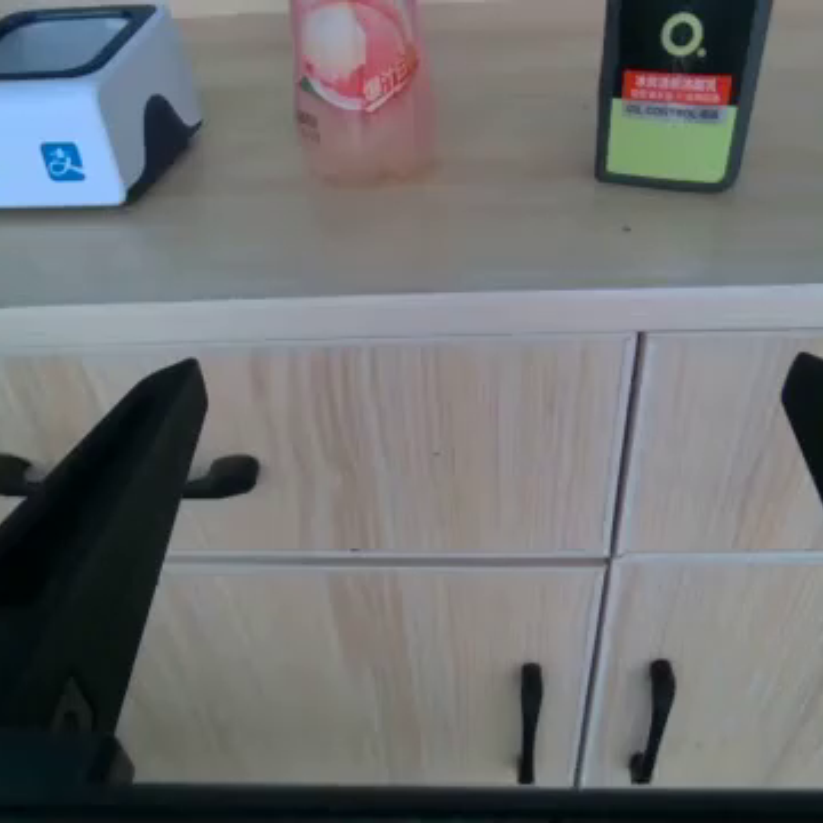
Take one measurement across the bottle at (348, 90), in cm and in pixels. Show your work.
True size: about 6.2 cm
Opposite edges: (295, 93), (429, 87)
Apparent size = sqrt((429 - 295)^2 + (93 - 87)^2) = 134 px
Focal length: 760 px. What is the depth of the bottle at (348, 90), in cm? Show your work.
Depth = focal length * true size / apparent size = 760 * 6.2 / 134 = 35.2 cm
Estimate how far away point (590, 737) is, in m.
0.513
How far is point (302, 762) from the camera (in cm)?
54.8
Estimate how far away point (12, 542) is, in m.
0.079
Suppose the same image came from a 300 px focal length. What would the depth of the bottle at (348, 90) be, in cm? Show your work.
Depth = focal length * true size / apparent size = 300 * 6.2 / 134 = 13.9 cm
